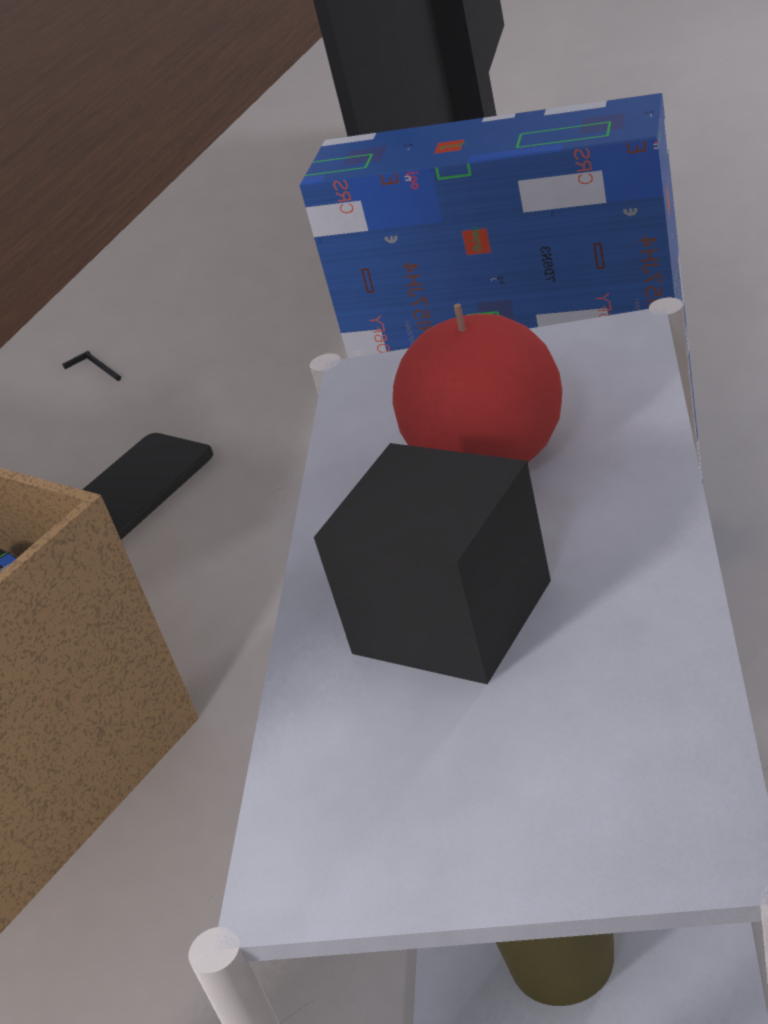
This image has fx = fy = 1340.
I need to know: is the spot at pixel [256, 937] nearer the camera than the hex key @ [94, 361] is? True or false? true
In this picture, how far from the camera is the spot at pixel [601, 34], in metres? 1.575 metres
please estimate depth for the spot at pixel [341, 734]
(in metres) 0.423 metres
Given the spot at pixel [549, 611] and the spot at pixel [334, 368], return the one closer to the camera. the spot at pixel [549, 611]
